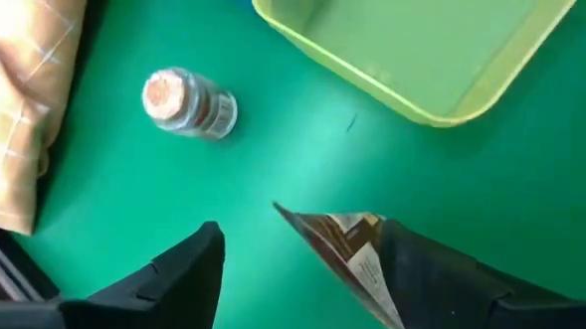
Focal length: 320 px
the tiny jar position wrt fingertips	Left by 6.3 cm; up by 3.3 cm; forward by 11.2 cm.
